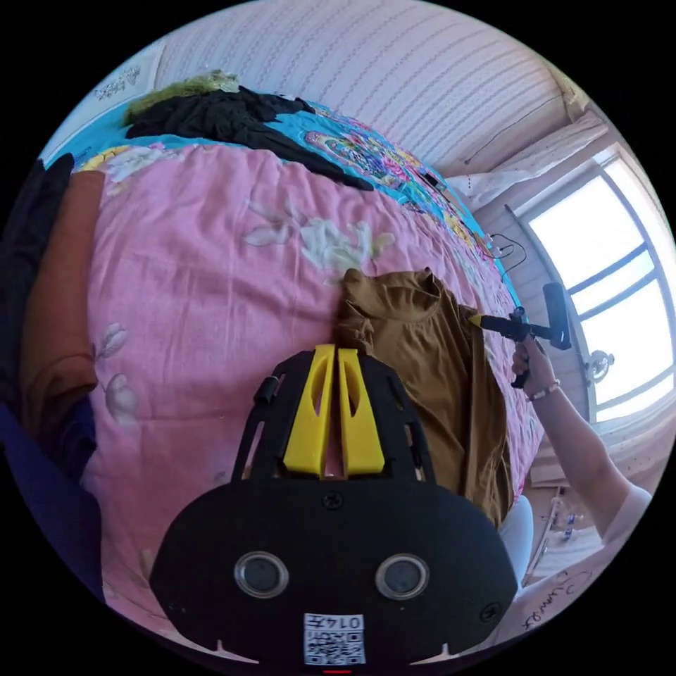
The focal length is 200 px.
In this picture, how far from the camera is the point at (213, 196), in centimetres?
Roughly 16.3 cm

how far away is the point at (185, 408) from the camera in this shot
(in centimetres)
Roughly 10.9 cm

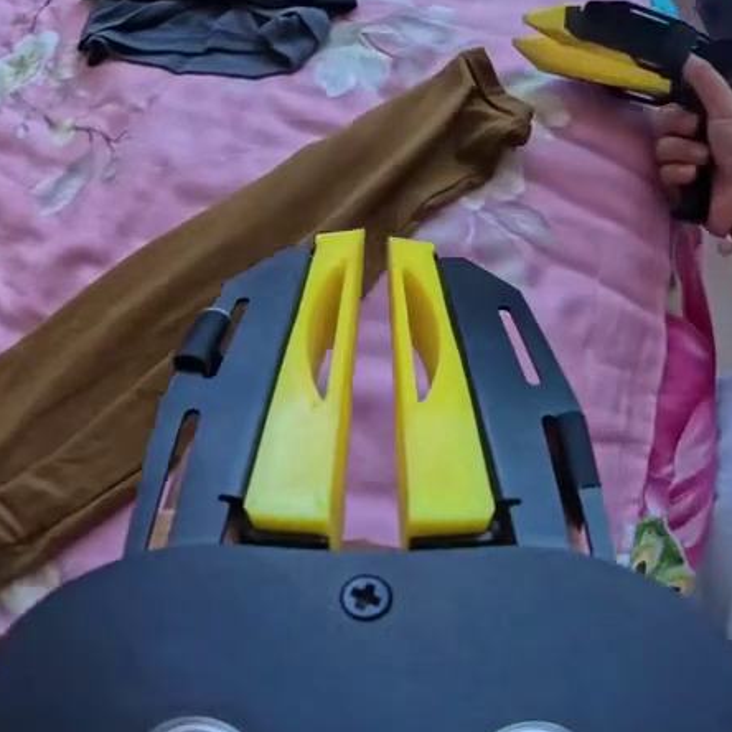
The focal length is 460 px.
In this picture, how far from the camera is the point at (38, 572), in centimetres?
Roughly 21.5 cm

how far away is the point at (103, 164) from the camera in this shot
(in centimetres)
Roughly 27.3 cm

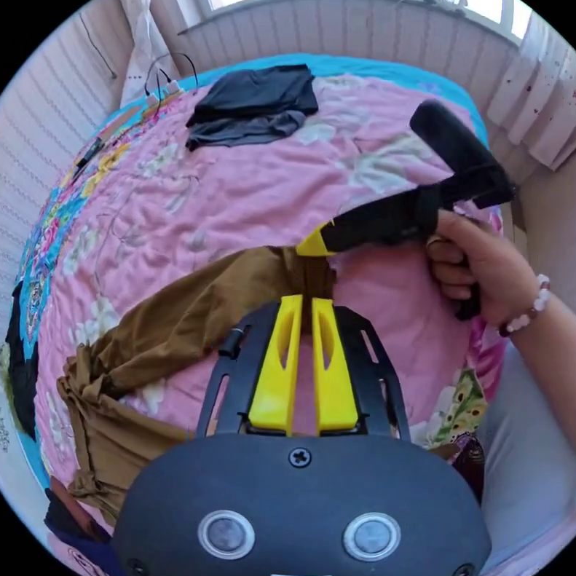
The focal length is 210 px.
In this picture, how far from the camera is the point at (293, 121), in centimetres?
Roughly 27.7 cm

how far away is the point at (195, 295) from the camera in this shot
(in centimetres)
Roughly 21.4 cm

